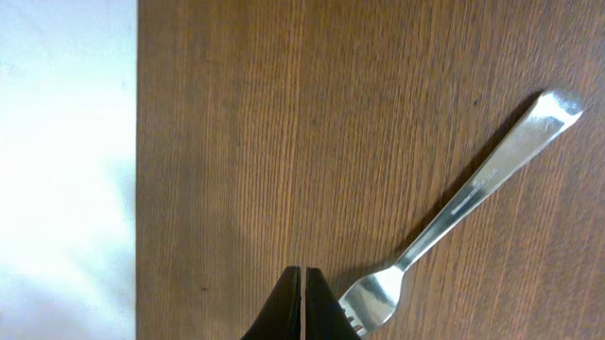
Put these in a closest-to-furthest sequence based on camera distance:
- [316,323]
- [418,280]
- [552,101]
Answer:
[316,323] < [552,101] < [418,280]

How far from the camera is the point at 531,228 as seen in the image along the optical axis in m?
0.152

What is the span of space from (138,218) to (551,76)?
0.298 metres

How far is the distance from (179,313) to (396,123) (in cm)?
23.1

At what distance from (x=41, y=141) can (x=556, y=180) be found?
400mm

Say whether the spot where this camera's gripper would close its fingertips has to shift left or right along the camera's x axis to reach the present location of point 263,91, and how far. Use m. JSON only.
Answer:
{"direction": "left", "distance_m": 0.024}

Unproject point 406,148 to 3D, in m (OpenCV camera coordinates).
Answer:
(0.060, -0.011, 0.171)

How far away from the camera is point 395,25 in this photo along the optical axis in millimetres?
167

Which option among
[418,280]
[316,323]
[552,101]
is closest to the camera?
[316,323]

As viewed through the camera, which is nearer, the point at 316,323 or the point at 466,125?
the point at 316,323

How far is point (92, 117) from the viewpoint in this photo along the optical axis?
0.879 ft

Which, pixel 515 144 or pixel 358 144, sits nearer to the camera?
pixel 515 144

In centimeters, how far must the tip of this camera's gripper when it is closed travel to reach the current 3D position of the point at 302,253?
11.2

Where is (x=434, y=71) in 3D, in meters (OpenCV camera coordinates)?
(0.071, -0.052, 0.162)

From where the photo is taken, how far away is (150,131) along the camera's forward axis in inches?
9.72

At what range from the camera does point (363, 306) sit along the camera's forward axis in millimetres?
178

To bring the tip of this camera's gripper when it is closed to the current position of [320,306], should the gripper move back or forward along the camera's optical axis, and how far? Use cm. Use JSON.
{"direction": "back", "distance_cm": 2.8}

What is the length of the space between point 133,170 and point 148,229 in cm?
5.2

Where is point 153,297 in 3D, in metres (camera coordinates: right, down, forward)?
(-0.128, 0.114, 0.268)

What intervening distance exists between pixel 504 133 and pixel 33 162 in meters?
0.386

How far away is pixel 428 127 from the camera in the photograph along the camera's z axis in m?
0.166

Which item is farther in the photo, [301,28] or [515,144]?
[301,28]

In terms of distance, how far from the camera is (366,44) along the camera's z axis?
0.571ft

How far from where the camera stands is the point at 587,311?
0.147 metres

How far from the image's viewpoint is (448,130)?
0.162 meters

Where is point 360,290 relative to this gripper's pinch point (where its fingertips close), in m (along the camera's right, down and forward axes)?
(0.036, 0.036, 0.083)

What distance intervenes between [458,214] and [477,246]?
20mm
